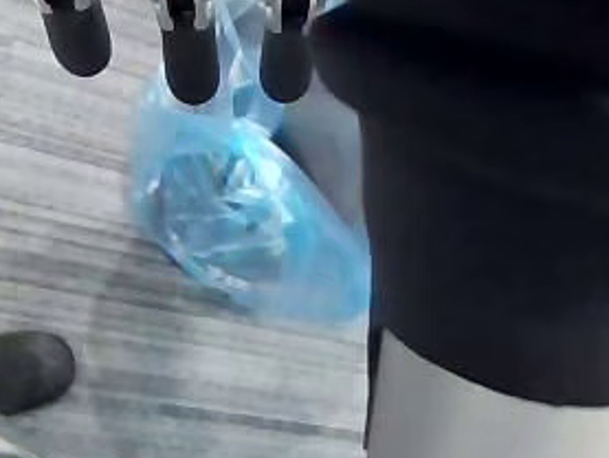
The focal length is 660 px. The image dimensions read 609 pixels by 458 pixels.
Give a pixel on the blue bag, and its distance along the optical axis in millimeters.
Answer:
(234, 214), 390 millimeters

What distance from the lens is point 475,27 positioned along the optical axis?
5.2cm

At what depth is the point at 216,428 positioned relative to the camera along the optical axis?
0.640 metres

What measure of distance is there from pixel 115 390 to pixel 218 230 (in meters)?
0.281

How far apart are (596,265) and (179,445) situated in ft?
1.990

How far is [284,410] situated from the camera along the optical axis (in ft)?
2.191

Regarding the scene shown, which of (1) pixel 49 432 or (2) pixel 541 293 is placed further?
(1) pixel 49 432

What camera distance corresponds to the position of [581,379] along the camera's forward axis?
0.079 m

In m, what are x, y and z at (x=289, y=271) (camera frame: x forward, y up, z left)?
(0.398, -0.025, 0.009)

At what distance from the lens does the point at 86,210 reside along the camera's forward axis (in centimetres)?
61.7

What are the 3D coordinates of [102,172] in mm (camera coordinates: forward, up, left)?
(626, 53, 188)

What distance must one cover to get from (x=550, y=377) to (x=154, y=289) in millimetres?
580

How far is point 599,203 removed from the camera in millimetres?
62

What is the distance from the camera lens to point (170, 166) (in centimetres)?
40.1

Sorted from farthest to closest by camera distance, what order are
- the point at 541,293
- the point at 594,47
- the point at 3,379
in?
the point at 3,379
the point at 541,293
the point at 594,47

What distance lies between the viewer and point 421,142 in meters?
0.066

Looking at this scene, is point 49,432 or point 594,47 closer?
point 594,47

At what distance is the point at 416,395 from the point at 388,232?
25 millimetres
